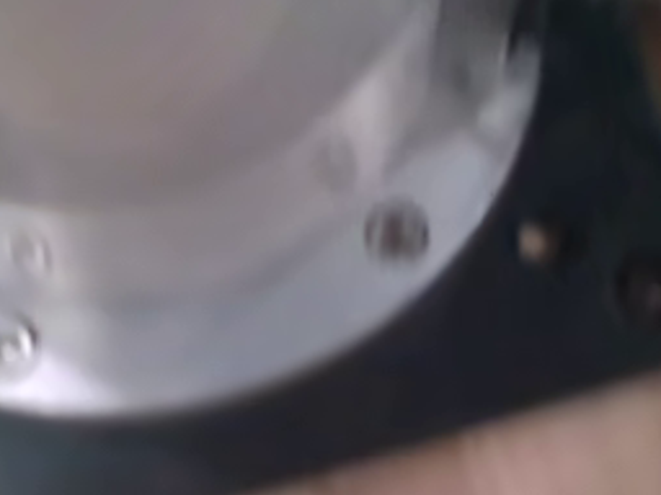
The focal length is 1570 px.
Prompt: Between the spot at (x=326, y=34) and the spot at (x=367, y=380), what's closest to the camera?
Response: spot at (x=326, y=34)

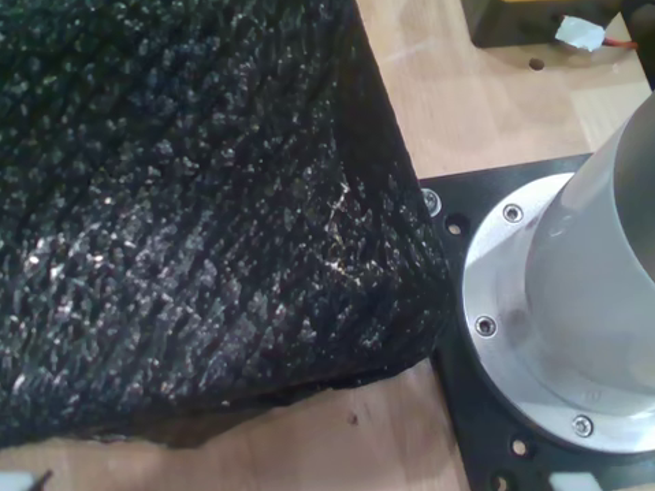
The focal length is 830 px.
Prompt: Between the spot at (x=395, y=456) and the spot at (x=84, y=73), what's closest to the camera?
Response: spot at (x=84, y=73)

